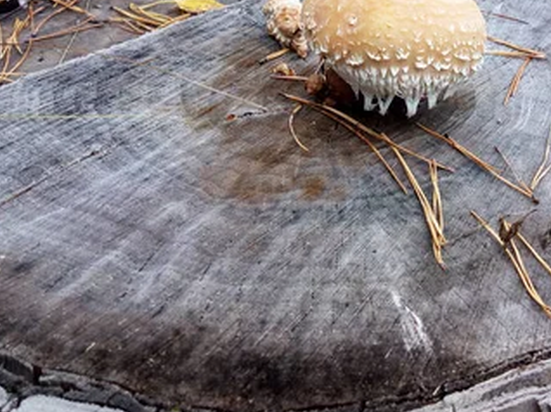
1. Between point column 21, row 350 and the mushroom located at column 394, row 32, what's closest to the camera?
Point column 21, row 350 is nearer.
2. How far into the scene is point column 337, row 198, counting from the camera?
Estimated at 39.9cm.
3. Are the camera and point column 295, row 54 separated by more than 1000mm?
Nope
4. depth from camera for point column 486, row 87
Looks like 48.6cm.
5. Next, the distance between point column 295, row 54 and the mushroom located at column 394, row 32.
~11.0cm
